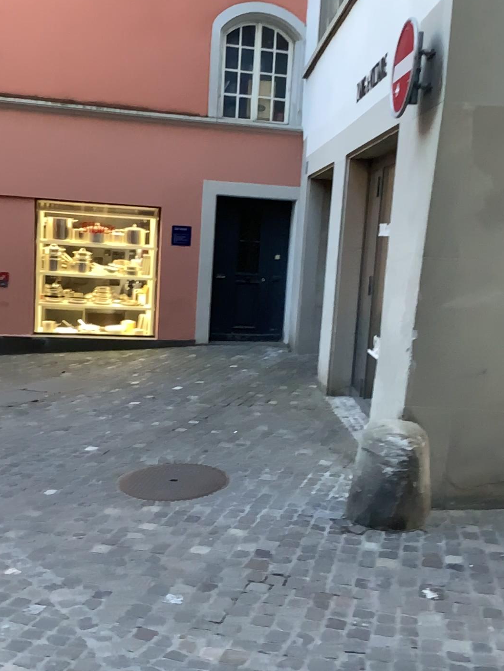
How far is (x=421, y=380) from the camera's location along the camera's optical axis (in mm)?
4369

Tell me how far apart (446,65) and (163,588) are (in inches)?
122

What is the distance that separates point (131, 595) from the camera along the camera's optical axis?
3.31m

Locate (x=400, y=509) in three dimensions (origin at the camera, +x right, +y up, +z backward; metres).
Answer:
(0.80, -0.94, -4.16)

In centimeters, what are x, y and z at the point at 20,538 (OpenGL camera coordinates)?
(-119, -104, -391)

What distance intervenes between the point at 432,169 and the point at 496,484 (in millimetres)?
1845

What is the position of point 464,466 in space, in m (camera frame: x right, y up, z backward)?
(1.22, -0.75, -4.43)

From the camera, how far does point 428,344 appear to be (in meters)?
4.36

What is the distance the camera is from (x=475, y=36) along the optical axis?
419cm

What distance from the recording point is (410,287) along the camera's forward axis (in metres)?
4.31

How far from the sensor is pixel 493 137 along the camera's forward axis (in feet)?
14.0

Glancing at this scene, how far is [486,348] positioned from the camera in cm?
437

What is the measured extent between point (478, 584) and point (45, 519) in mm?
2269

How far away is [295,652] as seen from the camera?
2.87 meters

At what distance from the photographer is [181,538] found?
3983mm

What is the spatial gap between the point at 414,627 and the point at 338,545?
2.88 feet
